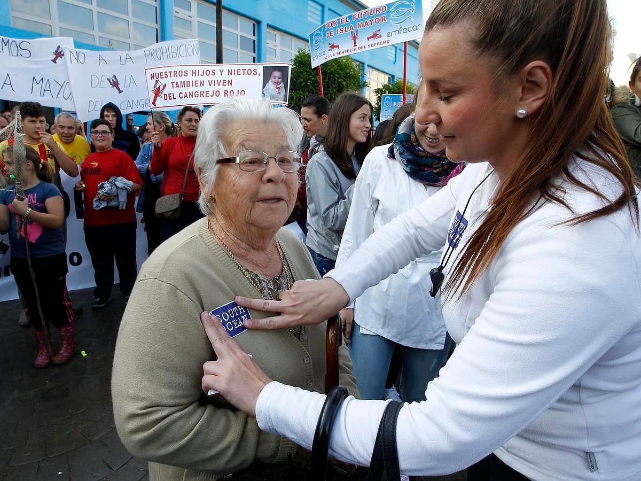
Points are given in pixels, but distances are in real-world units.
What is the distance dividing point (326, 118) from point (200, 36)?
15228 millimetres

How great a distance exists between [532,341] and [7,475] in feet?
10.6

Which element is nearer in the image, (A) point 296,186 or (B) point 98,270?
(A) point 296,186

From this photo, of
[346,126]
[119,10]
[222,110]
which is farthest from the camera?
[119,10]

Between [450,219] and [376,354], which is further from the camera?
[376,354]

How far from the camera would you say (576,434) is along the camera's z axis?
3.36ft

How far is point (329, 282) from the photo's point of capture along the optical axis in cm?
147

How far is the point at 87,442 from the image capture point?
2.94 metres

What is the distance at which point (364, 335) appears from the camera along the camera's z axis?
2.46 m

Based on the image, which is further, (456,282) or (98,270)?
(98,270)

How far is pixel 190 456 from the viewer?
1.28 m

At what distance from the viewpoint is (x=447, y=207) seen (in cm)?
163

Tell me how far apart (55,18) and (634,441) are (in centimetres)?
1625

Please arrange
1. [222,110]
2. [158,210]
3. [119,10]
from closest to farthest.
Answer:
1. [222,110]
2. [158,210]
3. [119,10]

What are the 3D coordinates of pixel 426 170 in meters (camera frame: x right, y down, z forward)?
(0.58, -0.38, 2.32)

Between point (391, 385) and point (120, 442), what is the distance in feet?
6.34

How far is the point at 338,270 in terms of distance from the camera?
5.06 feet

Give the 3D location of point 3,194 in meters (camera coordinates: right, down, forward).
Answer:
(-2.97, -0.43, 3.97)

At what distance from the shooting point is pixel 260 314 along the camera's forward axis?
145 cm

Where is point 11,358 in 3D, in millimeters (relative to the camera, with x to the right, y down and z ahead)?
(-2963, 1130, 4055)

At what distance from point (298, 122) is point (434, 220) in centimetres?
69

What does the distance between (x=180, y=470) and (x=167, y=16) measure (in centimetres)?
1774

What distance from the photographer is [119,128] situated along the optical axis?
23.8ft
